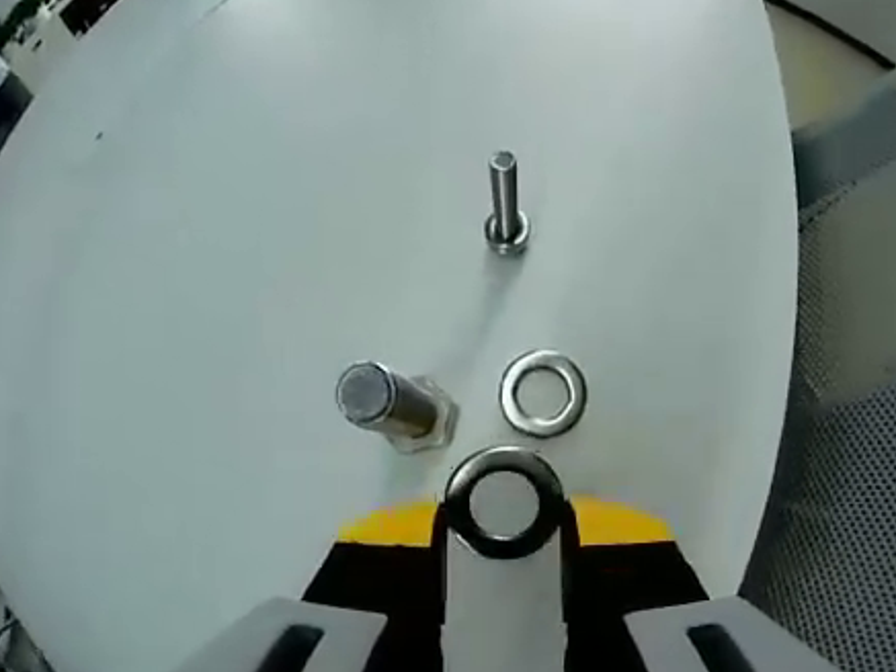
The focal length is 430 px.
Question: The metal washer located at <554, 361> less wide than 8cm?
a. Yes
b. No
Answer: a

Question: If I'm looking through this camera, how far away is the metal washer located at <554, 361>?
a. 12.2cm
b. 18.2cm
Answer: b

